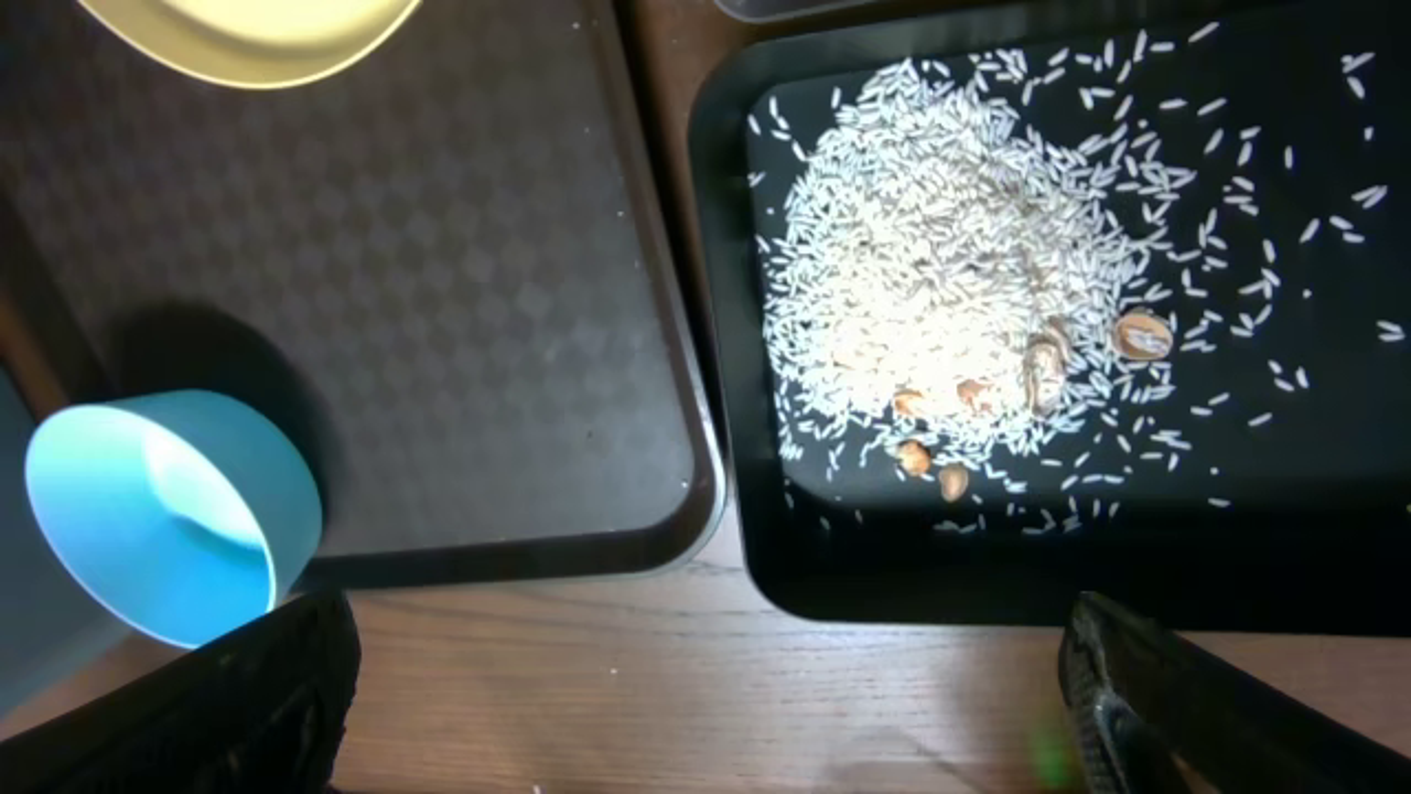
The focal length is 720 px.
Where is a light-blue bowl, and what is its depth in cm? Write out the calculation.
Pixel: (173, 492)
Opposite edges: (61, 563), (292, 448)
Span in the image = sqrt((292 - 61)^2 + (563 - 448)^2) = 258 px
Actual span ≈ 11.8 cm
Depth = focal length * actual span / span in the image = 720 * 11.8 / 258 = 32.9 cm
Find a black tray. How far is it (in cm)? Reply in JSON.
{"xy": [1282, 563], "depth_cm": 23.9}
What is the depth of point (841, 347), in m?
0.25
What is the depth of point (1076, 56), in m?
0.20
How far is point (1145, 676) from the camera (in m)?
0.08
